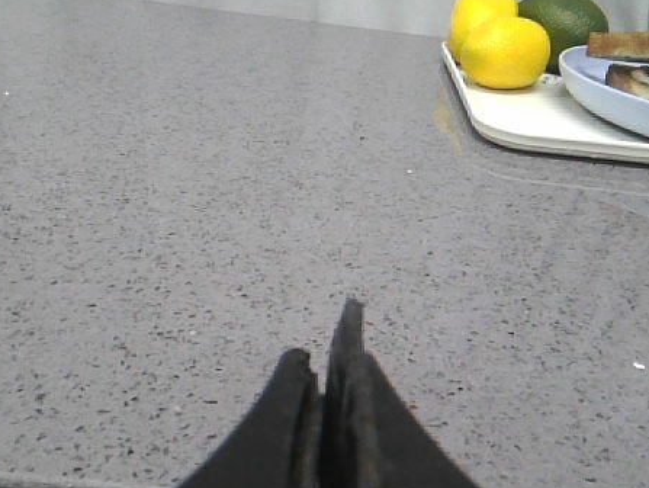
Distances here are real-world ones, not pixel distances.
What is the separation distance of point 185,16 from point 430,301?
1.728 feet

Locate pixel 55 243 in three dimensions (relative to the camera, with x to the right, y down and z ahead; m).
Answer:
(-0.110, 0.000, 0.295)

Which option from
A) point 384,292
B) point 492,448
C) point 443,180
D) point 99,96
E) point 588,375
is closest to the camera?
point 492,448

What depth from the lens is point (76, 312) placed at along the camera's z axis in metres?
0.254

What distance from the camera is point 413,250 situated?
31.9cm

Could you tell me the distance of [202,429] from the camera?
20.8 centimetres

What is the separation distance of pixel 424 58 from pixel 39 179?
16.28 inches

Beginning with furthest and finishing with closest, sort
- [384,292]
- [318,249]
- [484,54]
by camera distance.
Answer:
1. [484,54]
2. [318,249]
3. [384,292]

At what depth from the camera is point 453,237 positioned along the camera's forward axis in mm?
335

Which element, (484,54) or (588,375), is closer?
(588,375)

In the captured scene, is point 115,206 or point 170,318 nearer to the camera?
point 170,318

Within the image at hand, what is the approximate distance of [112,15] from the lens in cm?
68.4

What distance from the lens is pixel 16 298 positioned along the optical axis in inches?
10.18

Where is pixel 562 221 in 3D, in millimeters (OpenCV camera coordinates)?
(121, -11, 362)

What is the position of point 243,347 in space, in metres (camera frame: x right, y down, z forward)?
(-0.028, 0.036, 0.244)

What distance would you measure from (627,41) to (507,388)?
0.378m

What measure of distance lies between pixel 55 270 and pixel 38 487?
0.353ft

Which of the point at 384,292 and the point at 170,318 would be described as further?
the point at 384,292

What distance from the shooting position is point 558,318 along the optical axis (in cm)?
28.0

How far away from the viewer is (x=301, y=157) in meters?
0.406

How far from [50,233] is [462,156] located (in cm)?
24.4

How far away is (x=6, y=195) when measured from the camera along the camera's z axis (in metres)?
0.329

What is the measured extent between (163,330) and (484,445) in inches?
4.48
